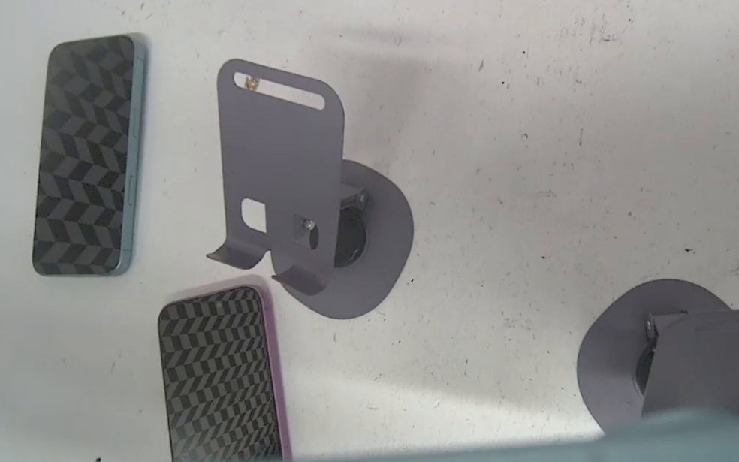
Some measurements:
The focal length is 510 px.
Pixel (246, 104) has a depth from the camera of 0.221 metres.
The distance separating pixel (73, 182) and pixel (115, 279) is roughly 0.070 metres.
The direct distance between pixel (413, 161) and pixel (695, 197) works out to 0.148 metres.
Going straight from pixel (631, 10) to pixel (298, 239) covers 0.215 metres.
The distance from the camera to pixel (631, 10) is 0.273 metres.
